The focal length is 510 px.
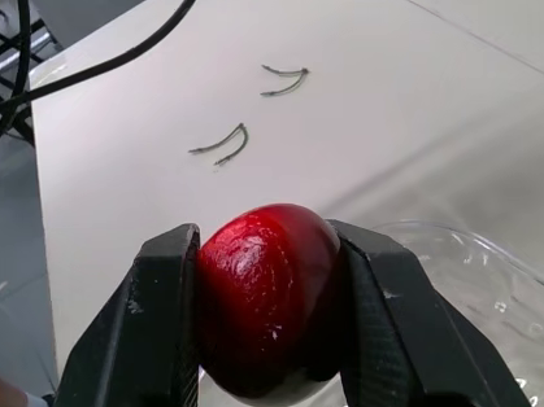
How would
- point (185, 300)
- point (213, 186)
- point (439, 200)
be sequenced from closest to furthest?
point (185, 300) < point (439, 200) < point (213, 186)

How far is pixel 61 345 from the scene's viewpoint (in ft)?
1.169

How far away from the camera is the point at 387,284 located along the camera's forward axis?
2.83 inches

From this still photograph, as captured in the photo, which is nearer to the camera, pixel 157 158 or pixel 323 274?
pixel 323 274

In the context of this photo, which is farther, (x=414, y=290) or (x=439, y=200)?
(x=439, y=200)

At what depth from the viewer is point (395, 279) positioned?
0.239 ft

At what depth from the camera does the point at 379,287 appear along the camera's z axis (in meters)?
0.071

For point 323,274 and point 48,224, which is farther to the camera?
point 48,224

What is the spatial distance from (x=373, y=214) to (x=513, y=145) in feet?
0.313

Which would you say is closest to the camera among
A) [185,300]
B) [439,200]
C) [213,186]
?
[185,300]

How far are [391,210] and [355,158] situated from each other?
0.183 feet

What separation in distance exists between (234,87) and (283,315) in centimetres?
42.5

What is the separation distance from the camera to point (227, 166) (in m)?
0.412

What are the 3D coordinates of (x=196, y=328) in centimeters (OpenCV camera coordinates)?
(-1.2, 2.0, 8.1)

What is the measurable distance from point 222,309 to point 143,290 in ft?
0.052

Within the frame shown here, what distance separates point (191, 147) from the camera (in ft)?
1.461

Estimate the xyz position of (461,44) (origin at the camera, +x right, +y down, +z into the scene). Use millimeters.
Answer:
(146, -123, 405)

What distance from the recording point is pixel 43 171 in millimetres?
512

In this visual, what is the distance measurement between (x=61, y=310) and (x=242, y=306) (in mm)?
347

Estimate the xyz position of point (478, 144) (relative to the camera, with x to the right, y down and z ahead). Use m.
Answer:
(0.131, -0.038, 0.338)

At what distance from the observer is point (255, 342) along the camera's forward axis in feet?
0.250

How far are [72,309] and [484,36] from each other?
38.0cm

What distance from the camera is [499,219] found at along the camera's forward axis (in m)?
0.299
